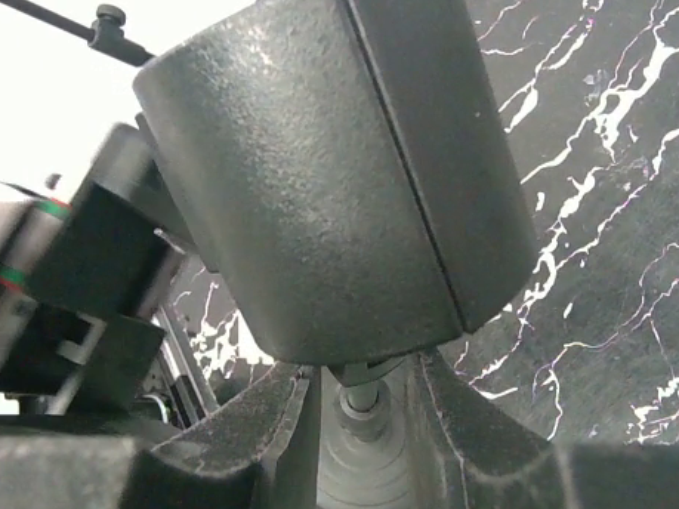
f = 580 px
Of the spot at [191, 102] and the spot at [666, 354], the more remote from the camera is the spot at [666, 354].
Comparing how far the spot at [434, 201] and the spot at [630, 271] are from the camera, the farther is the spot at [630, 271].
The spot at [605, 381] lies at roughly 30.6 cm from the camera.
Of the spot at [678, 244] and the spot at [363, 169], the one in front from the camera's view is the spot at [363, 169].
